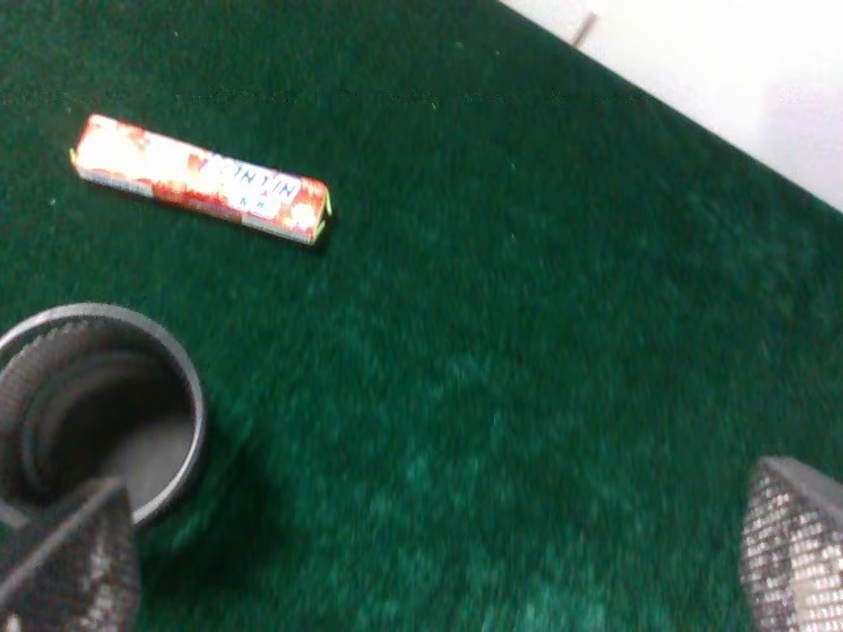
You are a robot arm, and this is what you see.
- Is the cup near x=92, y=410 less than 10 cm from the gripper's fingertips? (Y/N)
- N
